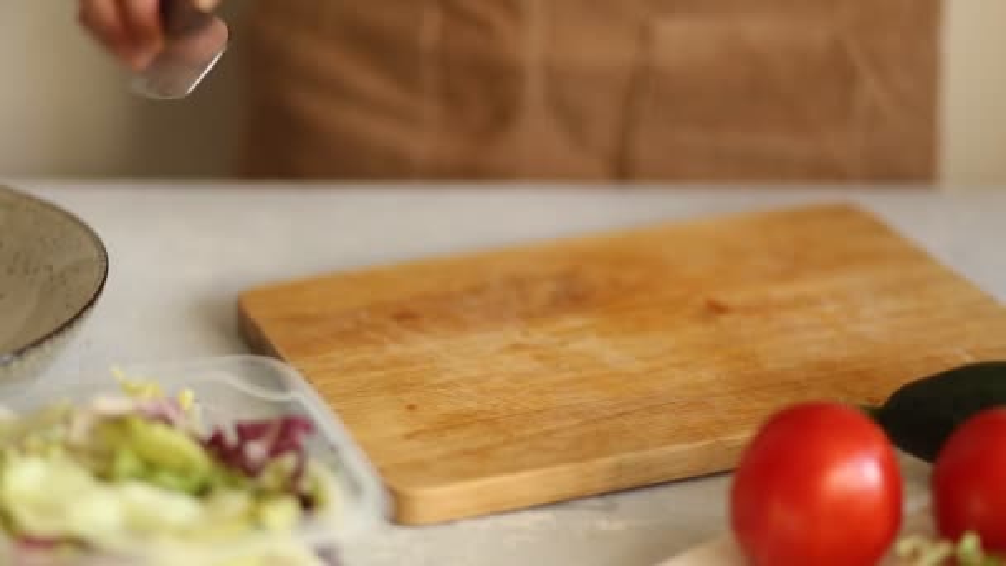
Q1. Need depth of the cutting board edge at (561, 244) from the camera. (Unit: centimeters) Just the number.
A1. 121.1

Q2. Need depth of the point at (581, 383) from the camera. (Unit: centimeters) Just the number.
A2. 105.6

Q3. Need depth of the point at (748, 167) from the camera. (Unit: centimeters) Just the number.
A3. 139.7

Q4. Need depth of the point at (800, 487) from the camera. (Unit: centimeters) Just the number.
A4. 89.1

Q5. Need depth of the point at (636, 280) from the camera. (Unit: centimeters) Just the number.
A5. 116.8

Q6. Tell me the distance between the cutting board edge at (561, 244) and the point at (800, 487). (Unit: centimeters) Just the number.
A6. 34.3

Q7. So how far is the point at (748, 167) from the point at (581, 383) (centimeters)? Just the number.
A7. 37.3

